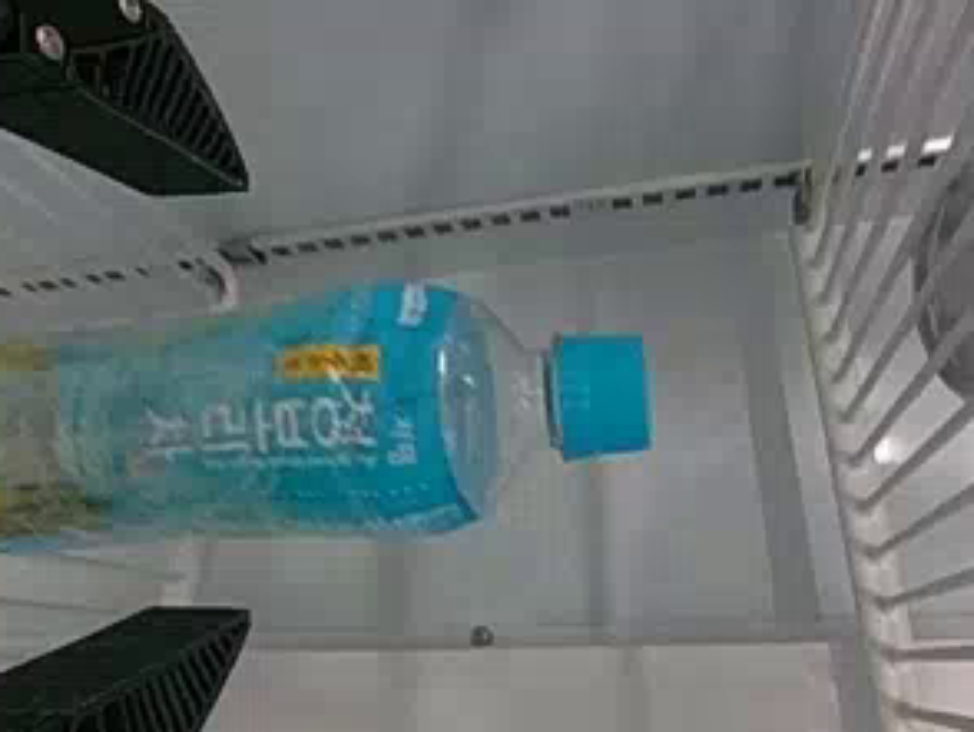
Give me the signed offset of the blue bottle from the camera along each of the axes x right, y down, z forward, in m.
-0.037, 0.005, 0.162
